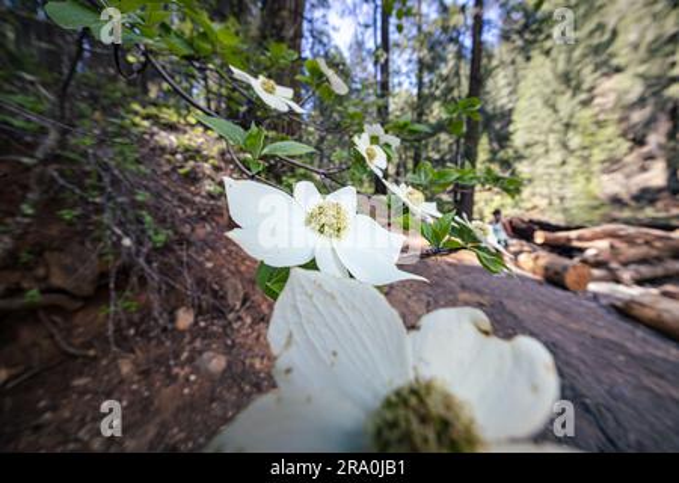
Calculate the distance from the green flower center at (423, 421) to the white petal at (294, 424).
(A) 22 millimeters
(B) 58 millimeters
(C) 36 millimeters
C
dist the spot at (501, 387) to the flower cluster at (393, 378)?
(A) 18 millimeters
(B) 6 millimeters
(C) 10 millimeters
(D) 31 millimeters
D
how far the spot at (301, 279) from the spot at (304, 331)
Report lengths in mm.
16 millimeters
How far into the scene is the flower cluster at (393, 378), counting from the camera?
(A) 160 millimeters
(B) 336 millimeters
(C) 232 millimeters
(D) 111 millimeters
D
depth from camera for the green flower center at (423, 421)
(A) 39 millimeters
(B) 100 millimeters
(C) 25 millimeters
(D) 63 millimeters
B
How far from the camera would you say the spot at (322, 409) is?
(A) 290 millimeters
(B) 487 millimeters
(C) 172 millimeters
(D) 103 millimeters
D
